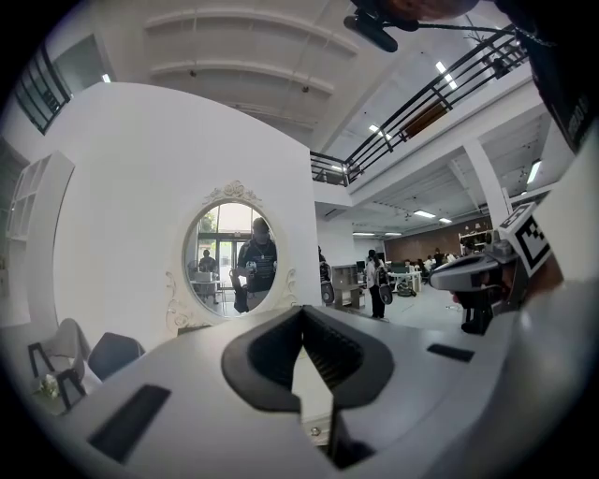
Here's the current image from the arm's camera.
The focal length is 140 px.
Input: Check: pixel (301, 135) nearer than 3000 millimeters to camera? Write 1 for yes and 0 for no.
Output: 0
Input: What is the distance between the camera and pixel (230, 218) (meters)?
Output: 0.68 meters
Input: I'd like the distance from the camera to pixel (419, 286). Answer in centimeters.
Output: 418 centimeters
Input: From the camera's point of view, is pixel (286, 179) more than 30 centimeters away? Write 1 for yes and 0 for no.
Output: 1
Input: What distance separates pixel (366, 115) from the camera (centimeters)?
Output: 341 centimeters
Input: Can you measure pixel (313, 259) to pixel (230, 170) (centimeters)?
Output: 68 centimeters
